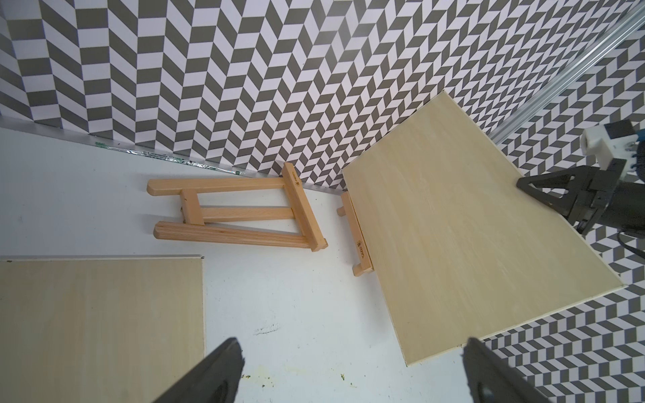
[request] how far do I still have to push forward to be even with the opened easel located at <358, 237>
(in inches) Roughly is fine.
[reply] Looks like 15 in.
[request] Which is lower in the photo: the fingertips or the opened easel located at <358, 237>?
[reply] The fingertips are lower in the photo.
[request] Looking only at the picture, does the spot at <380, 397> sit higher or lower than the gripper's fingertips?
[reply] In the picture, the spot at <380, 397> appears lower than the gripper's fingertips.
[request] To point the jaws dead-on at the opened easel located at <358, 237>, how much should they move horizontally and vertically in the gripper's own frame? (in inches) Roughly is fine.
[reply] You'd move 2 in right and 8 in down.
